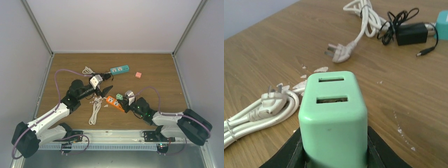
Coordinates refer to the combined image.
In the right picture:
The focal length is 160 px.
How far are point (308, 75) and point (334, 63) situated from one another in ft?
0.18

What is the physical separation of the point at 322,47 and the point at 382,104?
19.5 cm

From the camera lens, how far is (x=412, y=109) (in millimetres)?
210

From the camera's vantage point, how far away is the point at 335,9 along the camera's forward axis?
494 mm

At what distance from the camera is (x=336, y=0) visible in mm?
551

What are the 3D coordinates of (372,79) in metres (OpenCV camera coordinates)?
(0.058, -0.008, 0.262)

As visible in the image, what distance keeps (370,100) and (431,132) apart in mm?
84

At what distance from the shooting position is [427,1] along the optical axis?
1.307ft

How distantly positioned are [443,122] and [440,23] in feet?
0.58

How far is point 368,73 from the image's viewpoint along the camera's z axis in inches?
10.68

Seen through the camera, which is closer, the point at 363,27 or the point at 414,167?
the point at 414,167

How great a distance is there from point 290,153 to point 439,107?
203 millimetres

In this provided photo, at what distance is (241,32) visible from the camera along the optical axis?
538mm

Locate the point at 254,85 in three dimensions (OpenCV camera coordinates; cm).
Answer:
(-16.0, 0.3, 32.0)

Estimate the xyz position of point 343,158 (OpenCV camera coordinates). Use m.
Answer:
(0.003, 0.030, 0.067)

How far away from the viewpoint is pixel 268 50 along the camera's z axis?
1.341ft

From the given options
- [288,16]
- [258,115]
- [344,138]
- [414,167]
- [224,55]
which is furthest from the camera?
[288,16]

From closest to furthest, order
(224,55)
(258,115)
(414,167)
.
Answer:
(414,167) → (258,115) → (224,55)

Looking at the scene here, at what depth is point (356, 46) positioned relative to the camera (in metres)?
0.33

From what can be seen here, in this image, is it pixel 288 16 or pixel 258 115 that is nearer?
pixel 258 115

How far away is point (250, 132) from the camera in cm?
23.1

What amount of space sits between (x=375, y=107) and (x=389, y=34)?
5.81 inches
